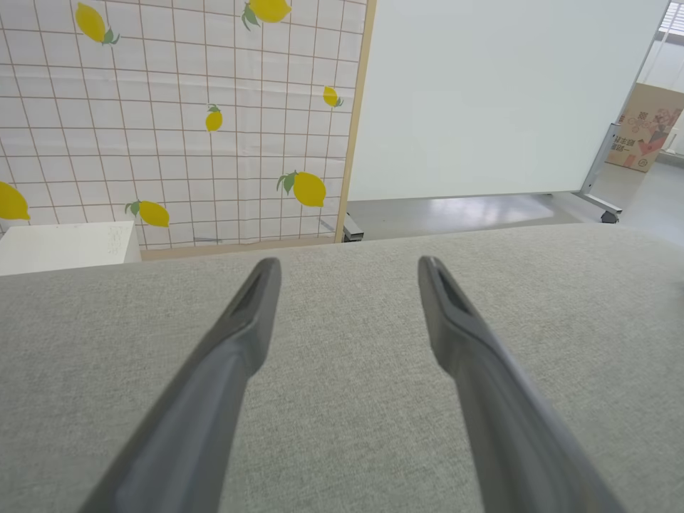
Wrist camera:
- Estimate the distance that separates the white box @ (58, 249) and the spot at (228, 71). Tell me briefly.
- That's roughly 44.8 cm.
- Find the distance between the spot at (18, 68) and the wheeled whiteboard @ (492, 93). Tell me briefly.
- Approximately 113.1 cm.
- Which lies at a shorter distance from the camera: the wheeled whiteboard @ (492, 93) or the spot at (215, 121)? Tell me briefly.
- That's the spot at (215, 121).
